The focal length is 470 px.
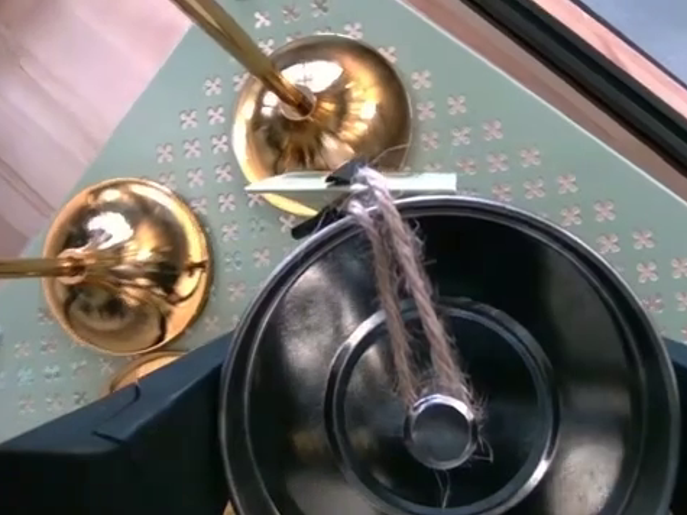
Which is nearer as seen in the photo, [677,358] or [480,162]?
[677,358]

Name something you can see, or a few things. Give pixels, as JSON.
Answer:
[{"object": "twine", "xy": [449, 379]}]

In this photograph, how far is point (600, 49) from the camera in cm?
26.9

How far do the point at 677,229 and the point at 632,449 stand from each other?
10.8 centimetres

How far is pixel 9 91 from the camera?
1.301ft

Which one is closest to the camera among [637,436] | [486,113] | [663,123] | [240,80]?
[637,436]

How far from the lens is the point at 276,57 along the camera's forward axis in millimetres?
171

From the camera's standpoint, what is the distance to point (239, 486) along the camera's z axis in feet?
0.25

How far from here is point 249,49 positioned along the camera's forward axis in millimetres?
113

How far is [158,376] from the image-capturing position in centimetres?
7.8

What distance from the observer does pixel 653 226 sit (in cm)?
14.7

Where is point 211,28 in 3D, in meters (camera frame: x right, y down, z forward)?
(-0.028, -0.049, 0.103)

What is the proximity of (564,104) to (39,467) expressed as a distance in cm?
32.8

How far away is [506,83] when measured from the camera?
15.9cm

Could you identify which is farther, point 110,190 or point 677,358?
point 110,190

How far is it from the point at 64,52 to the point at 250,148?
0.30 metres

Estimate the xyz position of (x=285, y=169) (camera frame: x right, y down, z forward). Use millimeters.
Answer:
(-20, -31, 170)
